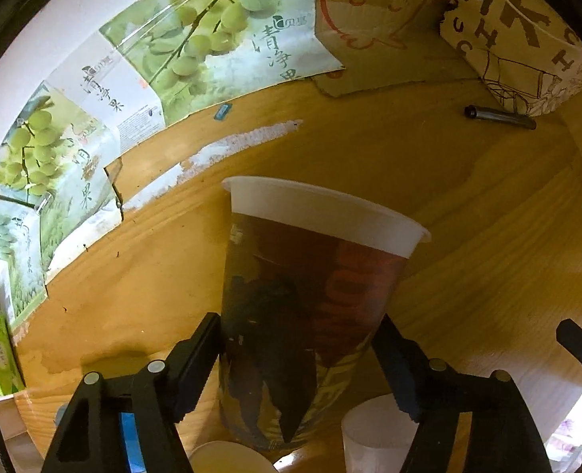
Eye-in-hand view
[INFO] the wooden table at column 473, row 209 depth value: 5.8 inches
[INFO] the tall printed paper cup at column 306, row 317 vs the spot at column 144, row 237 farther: the spot at column 144, row 237
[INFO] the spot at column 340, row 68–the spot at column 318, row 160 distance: 3.7 inches
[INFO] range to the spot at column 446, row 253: 5.7 inches
